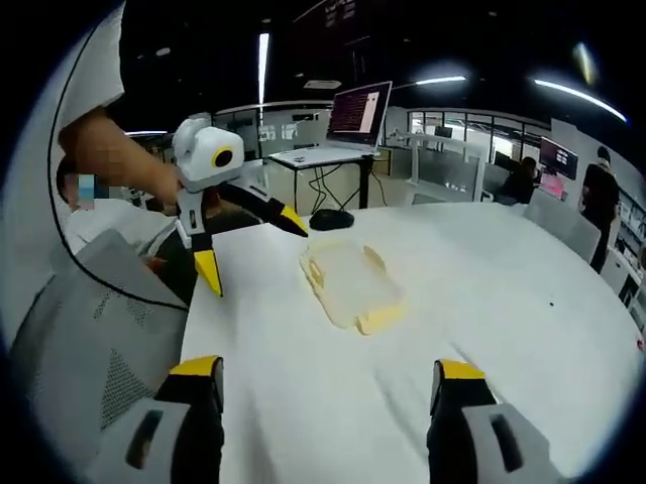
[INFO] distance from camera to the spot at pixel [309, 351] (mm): 217
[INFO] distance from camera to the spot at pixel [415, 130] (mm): 4206
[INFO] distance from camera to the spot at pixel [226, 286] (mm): 312
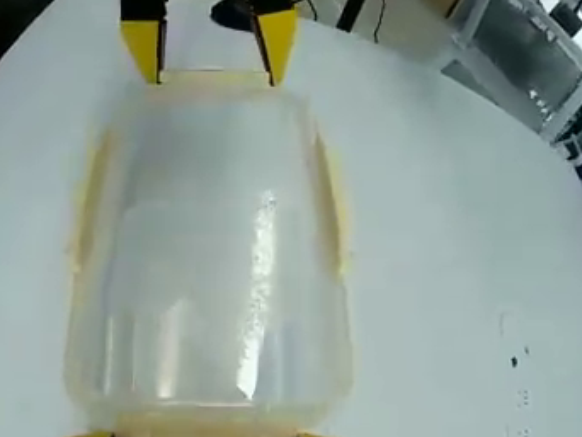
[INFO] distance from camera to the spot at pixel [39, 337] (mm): 173
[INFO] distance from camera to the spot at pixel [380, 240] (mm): 311
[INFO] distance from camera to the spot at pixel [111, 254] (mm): 178
